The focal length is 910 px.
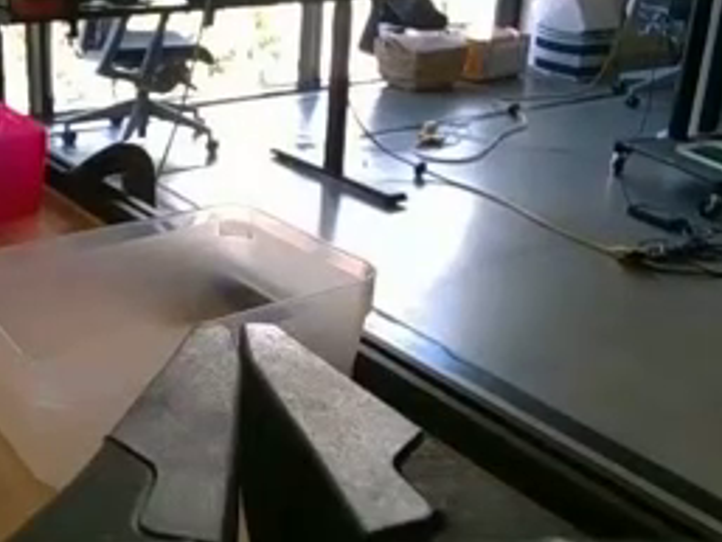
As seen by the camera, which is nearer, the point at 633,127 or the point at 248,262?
the point at 248,262

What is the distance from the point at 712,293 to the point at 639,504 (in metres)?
2.743

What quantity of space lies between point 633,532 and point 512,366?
2.047m

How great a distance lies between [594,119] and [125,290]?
470.3cm

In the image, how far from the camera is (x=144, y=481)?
0.217 ft

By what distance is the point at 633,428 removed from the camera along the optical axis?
7.232 ft

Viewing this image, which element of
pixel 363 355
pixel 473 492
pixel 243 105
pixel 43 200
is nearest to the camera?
pixel 473 492

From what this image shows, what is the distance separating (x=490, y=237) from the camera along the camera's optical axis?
128.97 inches

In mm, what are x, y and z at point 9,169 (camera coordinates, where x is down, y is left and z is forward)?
(-74, 259, 640)

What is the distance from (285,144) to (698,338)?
1.930 meters

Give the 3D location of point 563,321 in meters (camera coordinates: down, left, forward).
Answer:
(0.132, -0.528, 2.696)

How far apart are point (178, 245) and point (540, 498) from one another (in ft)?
0.746

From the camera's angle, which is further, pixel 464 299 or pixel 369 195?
pixel 369 195

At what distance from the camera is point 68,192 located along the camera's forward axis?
707 mm

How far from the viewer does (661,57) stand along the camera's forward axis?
573.5cm

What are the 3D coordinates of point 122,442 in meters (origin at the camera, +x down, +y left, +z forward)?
(0.014, 0.019, 0.072)

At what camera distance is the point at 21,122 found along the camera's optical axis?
66.9cm

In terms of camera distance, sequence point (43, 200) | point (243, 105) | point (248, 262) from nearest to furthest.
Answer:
point (248, 262) → point (43, 200) → point (243, 105)

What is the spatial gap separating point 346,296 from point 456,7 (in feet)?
17.592

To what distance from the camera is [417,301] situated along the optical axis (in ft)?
8.946

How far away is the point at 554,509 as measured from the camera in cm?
40.7

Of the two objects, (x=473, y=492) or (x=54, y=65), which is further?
(x=54, y=65)

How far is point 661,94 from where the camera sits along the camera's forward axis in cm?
541.2
